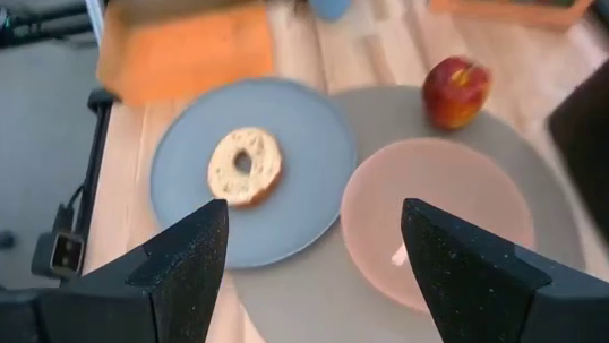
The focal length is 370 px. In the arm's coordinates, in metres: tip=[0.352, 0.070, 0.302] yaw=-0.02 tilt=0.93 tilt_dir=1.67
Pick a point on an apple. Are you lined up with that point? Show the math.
Apple: pixel (457, 85)
Where the gripper would land if lowered straight down: (347, 332)
Error right in the image ≈ 0.142 m
Error up in the image ≈ 0.233 m
Image right, in the arm's axes = (cos(yaw), sin(yaw)) = (cos(-0.02), sin(-0.02)) = (1.000, -0.020)
Image up, in the arm's axes = (-sin(yaw), cos(yaw)) = (0.020, 1.000)
Move = error right · image right + error up · image up = 0.142 · (1.000, -0.020) + 0.233 · (0.020, 1.000) = (0.147, 0.230) m
Target = tip + move = (0.352, 0.070) + (0.147, 0.230) = (0.499, 0.300) m
Distance to move = √(0.147² + 0.230²) = 0.273 m
Lined up (within 0.02 m)? 0.273 ≥ 0.02, so no
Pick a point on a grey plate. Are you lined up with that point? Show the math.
Grey plate: pixel (276, 226)
Where the gripper would land if lowered straight down: (347, 332)
Error right in the image ≈ -0.072 m
Error up in the image ≈ 0.112 m
Image right, in the arm's axes = (cos(yaw), sin(yaw)) = (cos(-0.02), sin(-0.02)) = (1.000, -0.020)
Image up, in the arm's axes = (-sin(yaw), cos(yaw)) = (0.020, 1.000)
Move = error right · image right + error up · image up = -0.072 · (1.000, -0.020) + 0.112 · (0.020, 1.000) = (-0.070, 0.113) m
Target = tip + move = (0.352, 0.070) + (-0.070, 0.113) = (0.282, 0.183) m
Distance to move = √((-0.070)² + 0.113²) = 0.133 m
Lined up (within 0.02 m)? 0.133 ≥ 0.02, so no
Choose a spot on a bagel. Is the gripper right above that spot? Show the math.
Bagel: pixel (240, 187)
Where the gripper would land if lowered straight down: (347, 332)
Error right in the image ≈ -0.113 m
Error up in the image ≈ 0.157 m
Image right, in the arm's axes = (cos(yaw), sin(yaw)) = (cos(-0.02), sin(-0.02)) = (1.000, -0.020)
Image up, in the arm's axes = (-sin(yaw), cos(yaw)) = (0.020, 1.000)
Move = error right · image right + error up · image up = -0.113 · (1.000, -0.020) + 0.157 · (0.020, 1.000) = (-0.110, 0.159) m
Target = tip + move = (0.352, 0.070) + (-0.110, 0.159) = (0.242, 0.229) m
Distance to move = √((-0.110)² + 0.159²) = 0.193 m
Lined up (within 0.02 m)? 0.193 ≥ 0.02, so no
